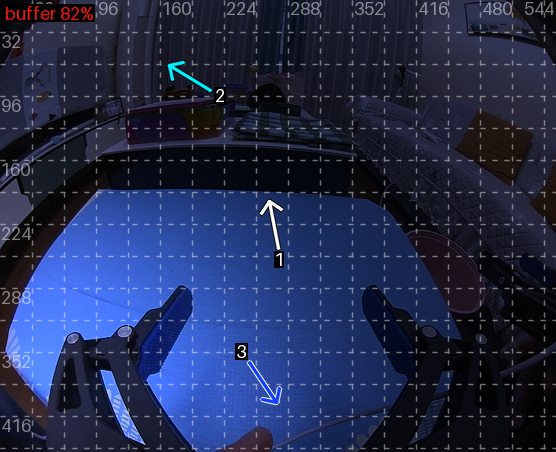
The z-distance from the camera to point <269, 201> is 411 mm.
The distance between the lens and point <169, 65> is 1535 mm.
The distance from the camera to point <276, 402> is 145 mm.
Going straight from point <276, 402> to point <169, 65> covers 2568 mm.
